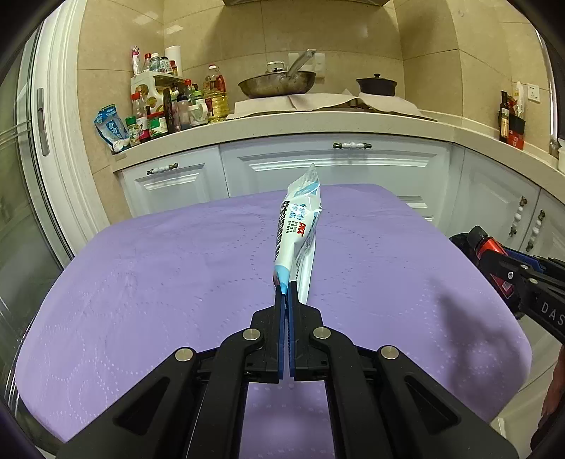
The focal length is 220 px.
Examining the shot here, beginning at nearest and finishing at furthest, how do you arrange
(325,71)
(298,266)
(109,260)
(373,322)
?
(298,266) → (373,322) → (109,260) → (325,71)

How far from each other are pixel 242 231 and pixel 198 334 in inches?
7.75

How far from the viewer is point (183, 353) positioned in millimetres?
65

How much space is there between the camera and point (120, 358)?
15.8cm

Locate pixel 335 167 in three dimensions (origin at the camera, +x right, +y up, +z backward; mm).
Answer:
(152, 212, -628)

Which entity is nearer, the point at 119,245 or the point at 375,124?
the point at 119,245

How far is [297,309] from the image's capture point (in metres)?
0.097

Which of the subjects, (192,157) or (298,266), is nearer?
(298,266)

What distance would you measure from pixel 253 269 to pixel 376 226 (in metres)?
0.205

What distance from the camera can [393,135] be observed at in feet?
1.824

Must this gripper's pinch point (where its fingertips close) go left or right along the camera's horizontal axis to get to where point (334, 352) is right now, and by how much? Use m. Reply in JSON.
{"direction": "right", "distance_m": 0.018}

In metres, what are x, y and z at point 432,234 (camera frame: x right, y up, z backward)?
(0.246, 0.005, -0.303)

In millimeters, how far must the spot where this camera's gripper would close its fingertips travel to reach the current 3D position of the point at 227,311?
119

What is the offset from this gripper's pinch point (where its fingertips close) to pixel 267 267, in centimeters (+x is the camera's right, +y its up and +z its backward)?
(-2.3, -0.4, -14.8)

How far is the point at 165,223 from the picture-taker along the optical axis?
16.35 inches

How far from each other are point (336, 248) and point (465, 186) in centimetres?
64.4

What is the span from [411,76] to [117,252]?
1.437 metres

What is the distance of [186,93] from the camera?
732mm

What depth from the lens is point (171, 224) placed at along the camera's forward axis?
0.406 metres

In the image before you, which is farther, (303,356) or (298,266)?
(298,266)

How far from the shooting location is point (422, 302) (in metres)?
0.199

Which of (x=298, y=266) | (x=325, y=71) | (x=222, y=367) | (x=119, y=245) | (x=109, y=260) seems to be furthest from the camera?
(x=325, y=71)

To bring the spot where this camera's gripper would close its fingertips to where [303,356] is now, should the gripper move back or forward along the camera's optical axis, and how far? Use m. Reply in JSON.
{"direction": "back", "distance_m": 0.060}

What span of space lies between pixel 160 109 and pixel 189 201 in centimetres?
41.3

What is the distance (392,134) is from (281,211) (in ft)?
1.940

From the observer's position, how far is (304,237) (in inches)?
5.66

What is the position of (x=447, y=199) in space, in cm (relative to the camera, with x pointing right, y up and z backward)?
(63.3, 14.7, -66.5)
